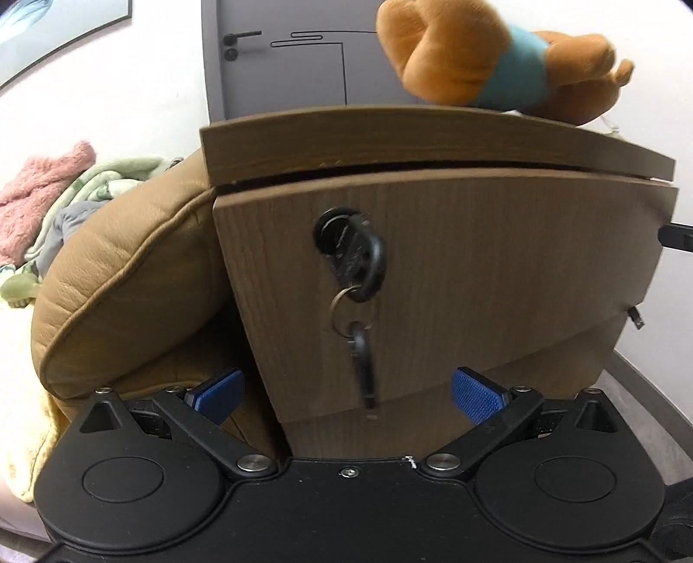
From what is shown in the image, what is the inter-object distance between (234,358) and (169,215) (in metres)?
0.090

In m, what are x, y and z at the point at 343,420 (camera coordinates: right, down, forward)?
(-0.005, 0.085, 0.199)

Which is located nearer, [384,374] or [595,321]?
[384,374]

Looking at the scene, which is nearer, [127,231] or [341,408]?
[127,231]

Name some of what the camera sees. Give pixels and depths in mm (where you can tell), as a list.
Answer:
- metal ring [347, 309]
- black key [357, 255]: 110 mm
- tan leather cushion [126, 286]: 108 mm

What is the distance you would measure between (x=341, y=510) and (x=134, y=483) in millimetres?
41

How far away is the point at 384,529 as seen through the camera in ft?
0.139

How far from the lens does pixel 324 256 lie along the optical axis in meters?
0.128

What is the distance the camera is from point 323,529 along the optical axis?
0.043 meters

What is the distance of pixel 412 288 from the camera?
0.151 meters

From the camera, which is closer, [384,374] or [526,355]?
[384,374]

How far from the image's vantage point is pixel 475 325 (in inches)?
6.96

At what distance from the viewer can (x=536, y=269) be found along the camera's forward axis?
0.547 feet

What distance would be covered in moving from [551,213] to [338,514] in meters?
0.171

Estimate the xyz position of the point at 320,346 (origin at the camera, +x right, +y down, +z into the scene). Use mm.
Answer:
(-15, 28, 155)

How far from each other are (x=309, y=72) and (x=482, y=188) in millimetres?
1195

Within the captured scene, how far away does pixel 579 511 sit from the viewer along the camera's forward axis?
0.036 meters

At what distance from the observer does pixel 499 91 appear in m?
0.132
